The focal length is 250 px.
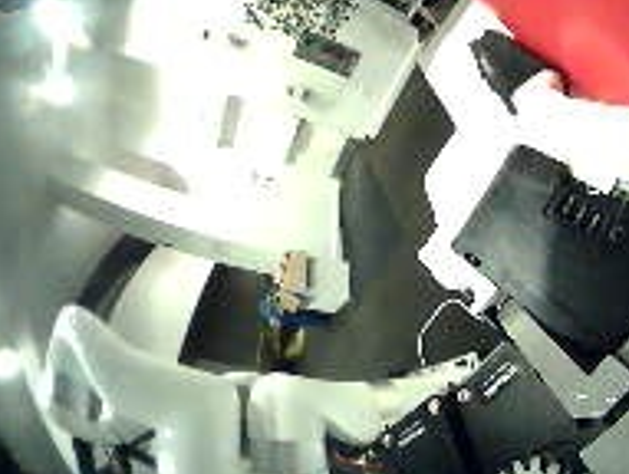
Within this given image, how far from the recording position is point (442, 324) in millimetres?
1310

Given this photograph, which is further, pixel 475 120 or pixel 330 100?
pixel 330 100

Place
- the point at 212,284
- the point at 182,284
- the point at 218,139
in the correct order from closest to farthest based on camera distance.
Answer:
the point at 218,139
the point at 182,284
the point at 212,284

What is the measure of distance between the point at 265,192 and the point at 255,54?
1943mm

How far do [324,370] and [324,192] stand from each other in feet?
8.566

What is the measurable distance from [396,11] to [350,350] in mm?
3740

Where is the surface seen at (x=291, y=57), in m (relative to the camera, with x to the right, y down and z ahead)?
(-0.384, -2.061, 2.524)

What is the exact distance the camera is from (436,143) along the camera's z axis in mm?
1706

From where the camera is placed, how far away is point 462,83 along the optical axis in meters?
0.560

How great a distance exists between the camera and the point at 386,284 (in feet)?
6.809

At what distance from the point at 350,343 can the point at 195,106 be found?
3.669 metres

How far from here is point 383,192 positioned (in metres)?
2.504

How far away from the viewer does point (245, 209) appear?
11.510 ft

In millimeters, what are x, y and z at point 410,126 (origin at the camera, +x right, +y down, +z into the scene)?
(921, -1101, 2206)

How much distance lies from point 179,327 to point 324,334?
94.36 inches

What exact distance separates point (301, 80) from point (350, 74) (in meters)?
0.618

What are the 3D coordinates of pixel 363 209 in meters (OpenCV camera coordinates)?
(0.580, -0.328, 2.949)

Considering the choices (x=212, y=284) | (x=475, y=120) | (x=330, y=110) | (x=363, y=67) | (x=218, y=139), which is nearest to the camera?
(x=475, y=120)

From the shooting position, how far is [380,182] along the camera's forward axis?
2620mm

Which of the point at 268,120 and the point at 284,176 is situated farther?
the point at 284,176

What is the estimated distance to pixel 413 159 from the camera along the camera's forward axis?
2.025 metres

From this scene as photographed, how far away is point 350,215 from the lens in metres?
3.335

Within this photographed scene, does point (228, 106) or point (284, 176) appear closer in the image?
point (228, 106)
